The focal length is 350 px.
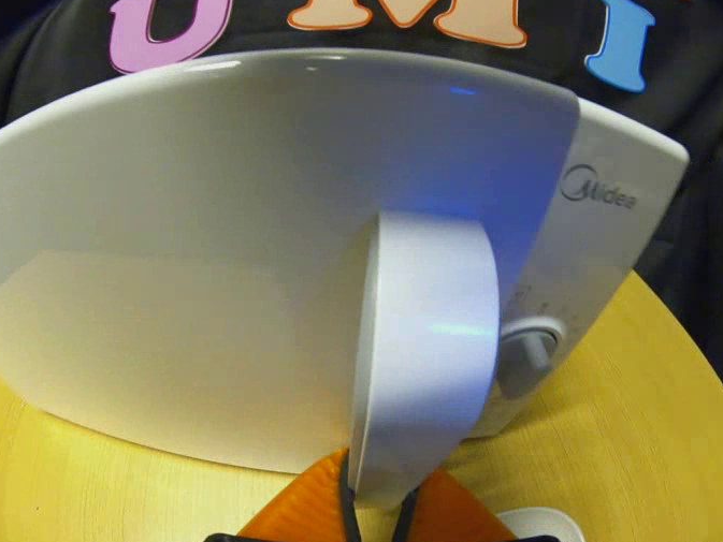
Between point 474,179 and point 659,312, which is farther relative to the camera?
point 659,312

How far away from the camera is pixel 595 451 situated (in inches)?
7.44

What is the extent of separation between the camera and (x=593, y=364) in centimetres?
26.7

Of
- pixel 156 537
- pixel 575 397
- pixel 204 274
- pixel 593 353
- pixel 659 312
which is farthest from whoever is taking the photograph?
pixel 659 312

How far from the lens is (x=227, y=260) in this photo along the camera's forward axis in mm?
92

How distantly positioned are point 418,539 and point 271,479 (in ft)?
0.497

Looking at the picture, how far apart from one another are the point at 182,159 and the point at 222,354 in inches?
3.05

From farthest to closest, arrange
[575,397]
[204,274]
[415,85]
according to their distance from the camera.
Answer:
[575,397] > [204,274] > [415,85]

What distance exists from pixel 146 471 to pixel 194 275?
0.667 ft

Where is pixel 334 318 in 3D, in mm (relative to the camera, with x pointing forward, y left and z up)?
(101, 8, -16)

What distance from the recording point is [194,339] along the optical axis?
11.1cm

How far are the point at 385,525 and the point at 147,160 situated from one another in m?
0.232

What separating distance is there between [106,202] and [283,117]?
61mm

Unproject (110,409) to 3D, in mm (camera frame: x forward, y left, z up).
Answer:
(153, 158, -88)

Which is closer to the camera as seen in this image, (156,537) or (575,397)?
(156,537)

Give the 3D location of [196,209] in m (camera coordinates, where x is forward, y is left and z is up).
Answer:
(0.084, 0.044, 0.020)

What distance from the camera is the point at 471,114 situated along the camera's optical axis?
67 millimetres

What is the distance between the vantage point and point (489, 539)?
0.207 feet

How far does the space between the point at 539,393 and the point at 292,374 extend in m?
0.228

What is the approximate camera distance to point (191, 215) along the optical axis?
0.084m

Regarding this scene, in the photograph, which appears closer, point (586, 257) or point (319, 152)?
point (319, 152)

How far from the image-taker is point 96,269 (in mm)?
94

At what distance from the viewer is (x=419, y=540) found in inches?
2.60
